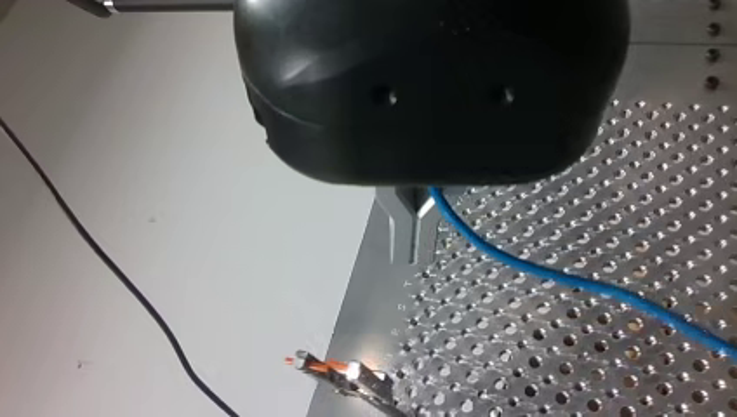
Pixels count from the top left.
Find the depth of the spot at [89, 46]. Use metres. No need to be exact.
1.8
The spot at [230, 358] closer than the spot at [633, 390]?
No.
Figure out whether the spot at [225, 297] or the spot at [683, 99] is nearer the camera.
spot at [683, 99]
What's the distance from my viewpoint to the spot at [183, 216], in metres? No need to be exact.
1.4
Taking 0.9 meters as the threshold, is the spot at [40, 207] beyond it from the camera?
Yes.
